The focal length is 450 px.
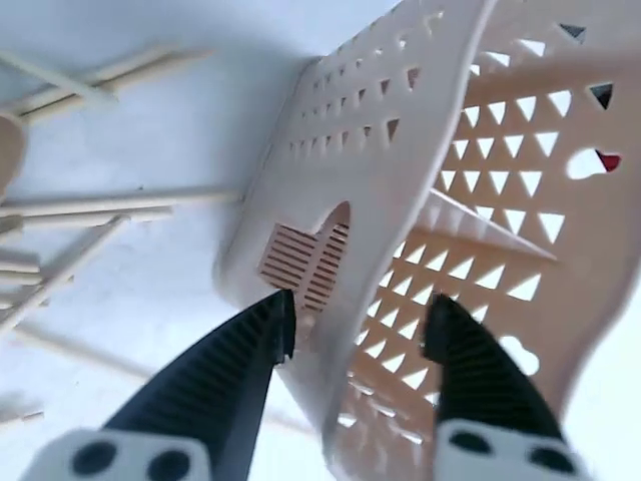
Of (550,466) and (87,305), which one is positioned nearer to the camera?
(550,466)

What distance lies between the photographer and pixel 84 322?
22.5cm

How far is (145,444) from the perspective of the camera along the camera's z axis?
2.88 inches

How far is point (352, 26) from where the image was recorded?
252mm

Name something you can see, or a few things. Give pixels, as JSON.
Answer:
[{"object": "basket", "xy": [402, 199]}]

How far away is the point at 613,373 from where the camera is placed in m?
0.380

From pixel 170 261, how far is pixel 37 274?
0.195ft

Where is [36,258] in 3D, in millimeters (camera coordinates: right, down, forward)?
(-129, 10, 212)

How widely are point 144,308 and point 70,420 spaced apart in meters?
0.066

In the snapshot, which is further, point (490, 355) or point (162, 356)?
point (162, 356)

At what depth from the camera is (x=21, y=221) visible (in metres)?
0.209

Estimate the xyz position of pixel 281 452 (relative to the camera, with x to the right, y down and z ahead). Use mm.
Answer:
(-19, 131, 275)

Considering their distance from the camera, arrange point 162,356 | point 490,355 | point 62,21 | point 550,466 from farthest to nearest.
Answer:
point 162,356 > point 62,21 > point 490,355 > point 550,466

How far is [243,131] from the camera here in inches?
9.50

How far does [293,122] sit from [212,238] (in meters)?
0.075

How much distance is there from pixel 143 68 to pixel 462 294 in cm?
18.4

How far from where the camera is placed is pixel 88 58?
211mm

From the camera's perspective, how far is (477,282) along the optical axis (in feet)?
0.672
